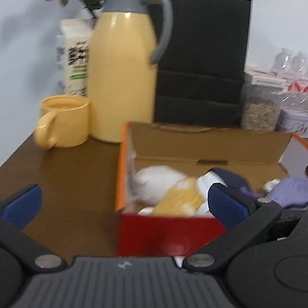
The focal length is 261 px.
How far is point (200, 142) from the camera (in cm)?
44.1
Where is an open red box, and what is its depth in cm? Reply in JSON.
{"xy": [162, 233], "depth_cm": 22.7}
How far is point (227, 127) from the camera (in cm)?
63.0
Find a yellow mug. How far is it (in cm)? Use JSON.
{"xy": [64, 120], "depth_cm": 46.3}
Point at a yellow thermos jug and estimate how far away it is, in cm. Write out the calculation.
Position in the image: (124, 76)
Edges: (88, 54), (157, 69)
Apparent span = √((157 − 88)² + (69 − 54)²) = 71 px
True span ≈ 13.4 cm
Depth = focal length × true span / apparent span = 261 × 13.4 / 71 = 49.3 cm
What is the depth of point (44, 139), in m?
0.427
